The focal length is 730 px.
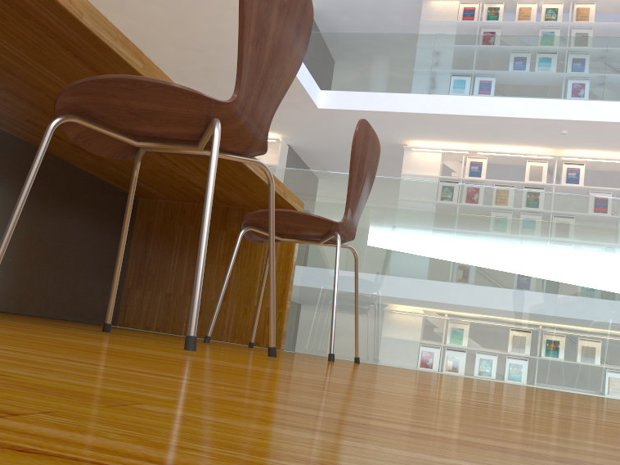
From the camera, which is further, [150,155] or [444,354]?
[444,354]

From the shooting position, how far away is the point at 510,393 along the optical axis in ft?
3.94

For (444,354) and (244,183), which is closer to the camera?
(244,183)

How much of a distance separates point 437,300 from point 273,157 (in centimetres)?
733

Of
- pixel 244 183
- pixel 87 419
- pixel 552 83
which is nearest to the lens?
pixel 87 419

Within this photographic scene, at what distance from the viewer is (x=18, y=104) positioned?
1.93 metres

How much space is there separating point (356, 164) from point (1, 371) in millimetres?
1823

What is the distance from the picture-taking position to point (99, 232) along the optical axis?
2826mm

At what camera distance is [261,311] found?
2.90m

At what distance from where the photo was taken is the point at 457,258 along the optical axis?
9.60 feet

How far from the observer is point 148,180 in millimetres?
2707

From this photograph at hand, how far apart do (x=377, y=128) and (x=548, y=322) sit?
20.5 feet

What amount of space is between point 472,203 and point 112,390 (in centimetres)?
278

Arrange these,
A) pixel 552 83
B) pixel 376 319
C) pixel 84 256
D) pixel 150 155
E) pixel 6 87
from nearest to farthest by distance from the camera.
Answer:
pixel 6 87
pixel 150 155
pixel 84 256
pixel 376 319
pixel 552 83

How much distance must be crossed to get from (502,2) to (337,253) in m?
8.36

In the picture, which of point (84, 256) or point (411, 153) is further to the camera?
point (411, 153)

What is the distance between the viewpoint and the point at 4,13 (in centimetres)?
134

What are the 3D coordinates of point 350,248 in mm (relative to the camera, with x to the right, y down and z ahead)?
(127, 51, 2297)

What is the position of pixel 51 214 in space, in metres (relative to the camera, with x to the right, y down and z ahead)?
(-0.91, -0.06, 2.51)

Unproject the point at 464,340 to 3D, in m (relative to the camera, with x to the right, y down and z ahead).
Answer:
(0.60, 0.43, 2.86)

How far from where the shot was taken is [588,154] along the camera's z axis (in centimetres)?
878

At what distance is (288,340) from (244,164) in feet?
3.18

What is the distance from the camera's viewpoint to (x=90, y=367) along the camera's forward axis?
39 centimetres
